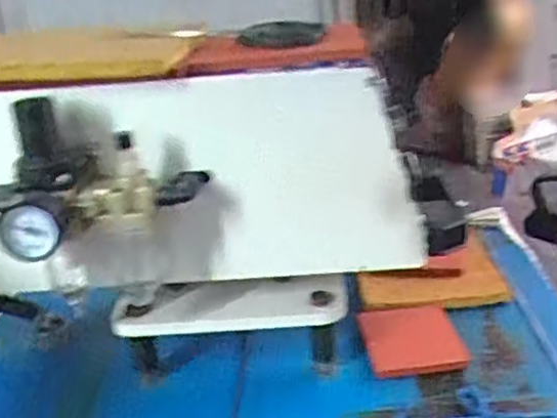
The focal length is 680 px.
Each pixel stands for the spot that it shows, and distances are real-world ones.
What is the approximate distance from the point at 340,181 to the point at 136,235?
0.15 m

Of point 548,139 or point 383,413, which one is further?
point 548,139

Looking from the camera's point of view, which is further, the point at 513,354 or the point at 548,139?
the point at 548,139

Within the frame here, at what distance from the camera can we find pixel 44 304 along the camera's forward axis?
0.64m

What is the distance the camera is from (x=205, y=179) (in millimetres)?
508

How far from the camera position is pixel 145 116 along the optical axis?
1.652 ft

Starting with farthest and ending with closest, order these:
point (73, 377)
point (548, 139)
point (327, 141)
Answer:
point (548, 139) → point (73, 377) → point (327, 141)

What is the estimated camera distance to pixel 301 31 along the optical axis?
0.53 metres

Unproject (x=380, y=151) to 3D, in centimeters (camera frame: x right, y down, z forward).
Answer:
(7.3, -4.2, 48.9)

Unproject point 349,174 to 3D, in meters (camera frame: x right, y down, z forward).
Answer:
(0.053, -0.026, 0.507)

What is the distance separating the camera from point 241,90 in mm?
466

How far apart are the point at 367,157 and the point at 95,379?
0.30 metres

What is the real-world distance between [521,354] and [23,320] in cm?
44.6

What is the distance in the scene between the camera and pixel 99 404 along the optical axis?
21.85 inches

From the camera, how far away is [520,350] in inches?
22.66

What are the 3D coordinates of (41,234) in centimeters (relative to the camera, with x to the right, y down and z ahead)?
(-15.1, 1.6, 44.0)

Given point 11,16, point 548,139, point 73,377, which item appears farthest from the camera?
point 548,139

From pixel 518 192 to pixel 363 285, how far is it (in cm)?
152.5

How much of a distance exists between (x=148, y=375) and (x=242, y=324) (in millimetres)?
101

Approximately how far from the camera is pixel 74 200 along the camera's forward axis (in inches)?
18.31

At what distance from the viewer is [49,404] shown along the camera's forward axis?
55.2 cm

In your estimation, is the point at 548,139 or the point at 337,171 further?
the point at 548,139

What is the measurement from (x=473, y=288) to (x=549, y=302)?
0.07 metres
